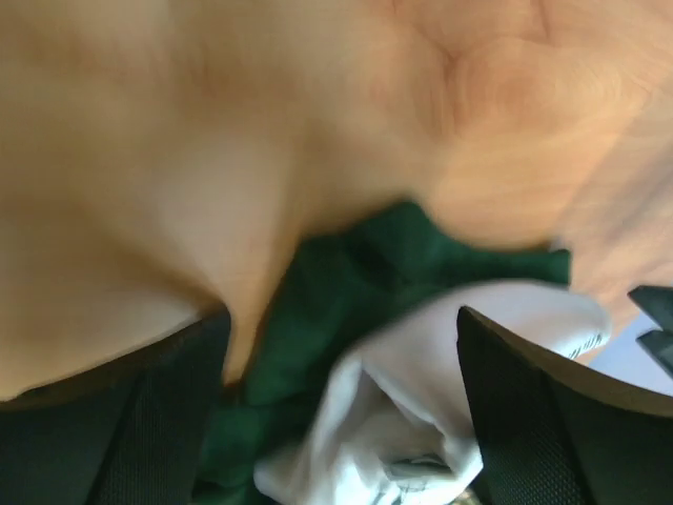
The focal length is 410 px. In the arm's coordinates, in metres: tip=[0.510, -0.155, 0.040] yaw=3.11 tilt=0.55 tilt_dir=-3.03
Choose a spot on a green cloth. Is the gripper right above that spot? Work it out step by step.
Green cloth: at (351, 281)
Going straight down, the gripper lands at: (328, 296)
Gap right in the picture ≈ 0.010 m
Gap up in the picture ≈ 0.003 m
Picture right, in the arm's axes = (cos(yaw), sin(yaw)) = (cos(3.11), sin(3.11)) = (-1.000, 0.032)
Picture up, in the arm's axes = (-sin(yaw), cos(yaw)) = (-0.032, -1.000)
Move = gap right × picture right + gap up × picture up = 0.010 × (-1.000, 0.032) + 0.003 × (-0.032, -1.000) = (-0.010, -0.003) m
New position = tip + move = (0.510, -0.155) + (-0.010, -0.003) = (0.500, -0.158) m
Length of the move = √((-0.010)² + (-0.003)²) = 0.010 m
Lined up (within 0.02 m)? 0.010 < 0.02, so yes
